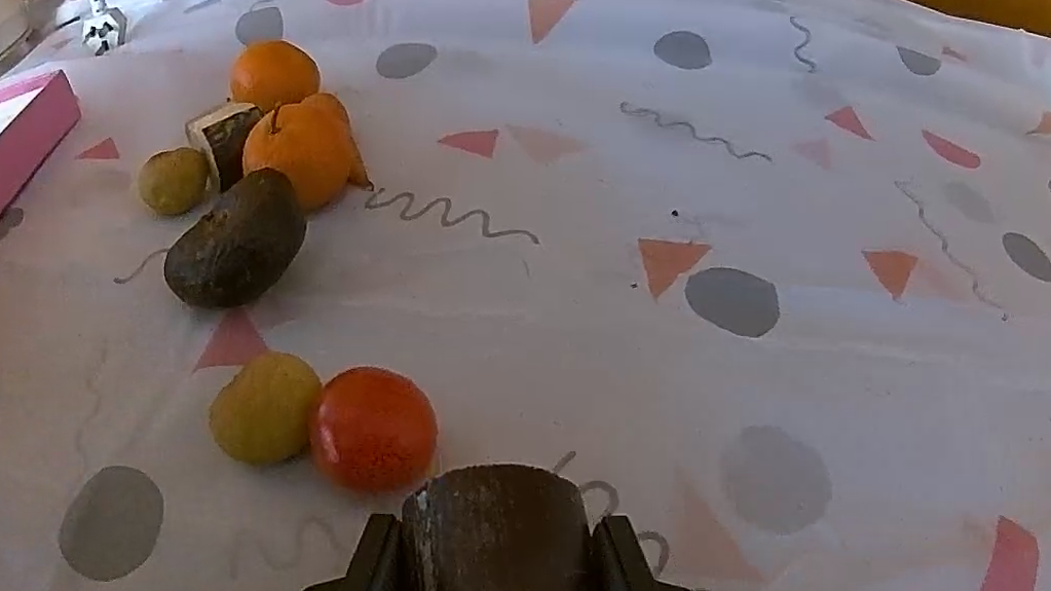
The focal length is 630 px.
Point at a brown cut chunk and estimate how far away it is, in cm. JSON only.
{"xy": [498, 558], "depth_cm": 10.0}
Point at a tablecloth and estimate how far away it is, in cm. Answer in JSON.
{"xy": [820, 304], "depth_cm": 18.0}
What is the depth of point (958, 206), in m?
0.218
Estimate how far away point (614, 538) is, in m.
0.106
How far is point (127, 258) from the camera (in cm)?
19.7
